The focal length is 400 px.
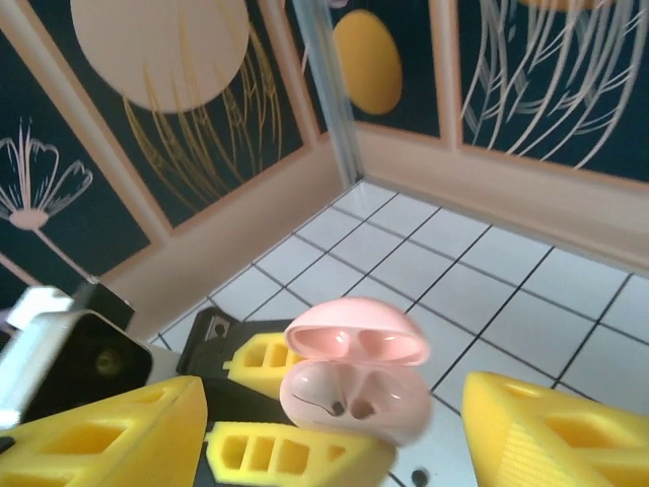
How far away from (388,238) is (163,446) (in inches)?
25.41

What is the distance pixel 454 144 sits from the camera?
2.193 ft

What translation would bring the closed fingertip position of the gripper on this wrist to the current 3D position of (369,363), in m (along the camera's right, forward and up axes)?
(0.013, 0.036, -0.003)

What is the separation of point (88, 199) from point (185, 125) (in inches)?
7.36

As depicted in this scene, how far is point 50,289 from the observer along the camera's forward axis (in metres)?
0.159

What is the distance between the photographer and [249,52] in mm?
675

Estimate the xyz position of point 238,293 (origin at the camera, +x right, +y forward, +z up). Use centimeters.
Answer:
(-14.8, 69.5, -8.0)

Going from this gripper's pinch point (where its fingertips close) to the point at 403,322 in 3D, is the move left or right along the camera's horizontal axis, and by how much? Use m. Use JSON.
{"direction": "right", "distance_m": 0.022}

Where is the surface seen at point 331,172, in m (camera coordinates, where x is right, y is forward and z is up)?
(0.015, 0.890, 0.166)

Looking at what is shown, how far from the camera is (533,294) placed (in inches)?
21.19

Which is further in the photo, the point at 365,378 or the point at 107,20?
the point at 107,20

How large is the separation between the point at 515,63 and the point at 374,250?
1.112ft

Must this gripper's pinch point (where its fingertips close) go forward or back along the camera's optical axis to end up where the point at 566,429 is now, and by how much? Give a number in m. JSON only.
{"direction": "back", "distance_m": 0.023}

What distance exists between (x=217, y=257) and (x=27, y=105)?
374 mm

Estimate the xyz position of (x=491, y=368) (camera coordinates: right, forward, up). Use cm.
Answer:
(20.1, 47.9, -14.5)

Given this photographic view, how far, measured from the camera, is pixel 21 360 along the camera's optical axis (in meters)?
0.121

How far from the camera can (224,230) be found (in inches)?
30.04

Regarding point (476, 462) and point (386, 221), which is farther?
point (386, 221)

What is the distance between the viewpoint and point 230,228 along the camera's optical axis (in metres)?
0.771

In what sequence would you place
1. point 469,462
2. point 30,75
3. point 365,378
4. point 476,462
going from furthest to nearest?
point 30,75, point 469,462, point 365,378, point 476,462

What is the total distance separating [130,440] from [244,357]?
98mm

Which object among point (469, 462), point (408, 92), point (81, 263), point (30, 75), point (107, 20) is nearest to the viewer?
point (469, 462)

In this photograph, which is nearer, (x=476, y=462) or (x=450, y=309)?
(x=476, y=462)

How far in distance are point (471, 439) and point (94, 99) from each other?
25.13 inches

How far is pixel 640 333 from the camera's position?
0.462 m

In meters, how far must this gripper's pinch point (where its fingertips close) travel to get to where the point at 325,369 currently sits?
0.035

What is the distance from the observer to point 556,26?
0.455 meters
